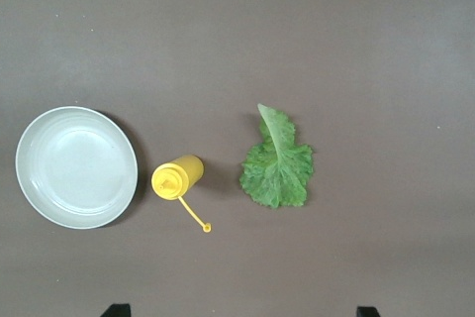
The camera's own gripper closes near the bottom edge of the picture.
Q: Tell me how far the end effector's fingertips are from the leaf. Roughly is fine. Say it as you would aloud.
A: forty-five centimetres
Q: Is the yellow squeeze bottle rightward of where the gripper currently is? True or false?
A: false
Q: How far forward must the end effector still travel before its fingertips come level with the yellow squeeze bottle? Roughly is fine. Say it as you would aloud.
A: thirty-two centimetres
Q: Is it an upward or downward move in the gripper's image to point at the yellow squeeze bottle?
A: up
